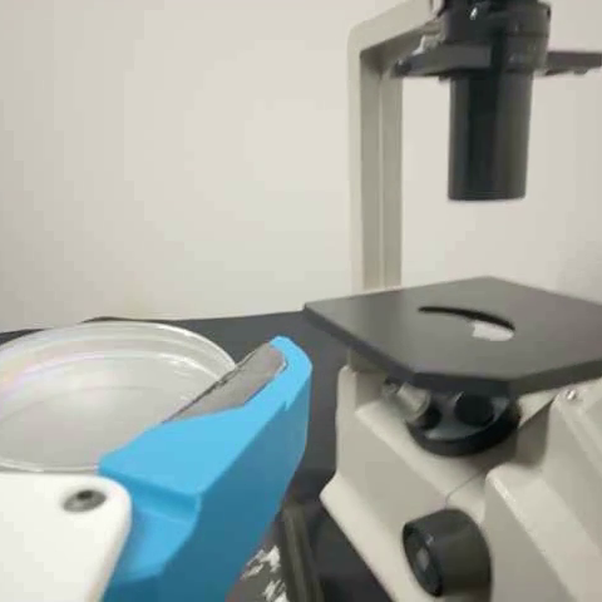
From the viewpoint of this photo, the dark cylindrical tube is 326 mm away.
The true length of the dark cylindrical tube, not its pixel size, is 73 mm.
